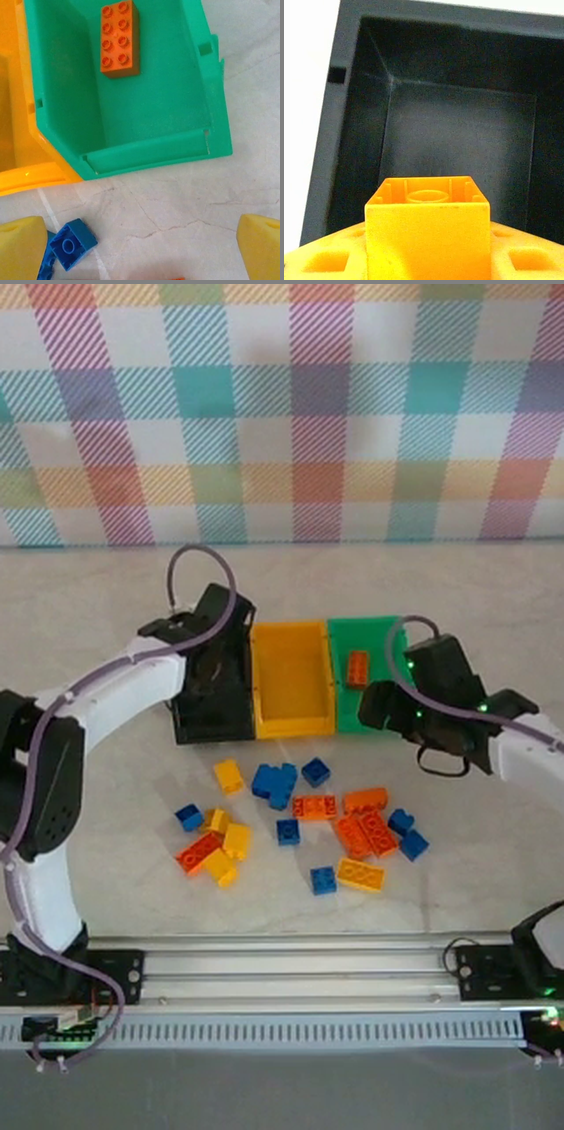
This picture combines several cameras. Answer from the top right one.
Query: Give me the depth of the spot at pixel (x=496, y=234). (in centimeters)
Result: Maybe 7.9 cm.
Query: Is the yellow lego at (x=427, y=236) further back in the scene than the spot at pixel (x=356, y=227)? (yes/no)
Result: no
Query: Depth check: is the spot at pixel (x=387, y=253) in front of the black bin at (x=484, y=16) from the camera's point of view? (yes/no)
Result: yes
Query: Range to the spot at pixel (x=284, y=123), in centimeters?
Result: The camera is 18.1 cm from the spot at pixel (x=284, y=123).
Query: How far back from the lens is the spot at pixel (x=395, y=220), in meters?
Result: Estimated at 0.063 m.
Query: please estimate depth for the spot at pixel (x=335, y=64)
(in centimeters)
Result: The camera is 10.2 cm from the spot at pixel (x=335, y=64).
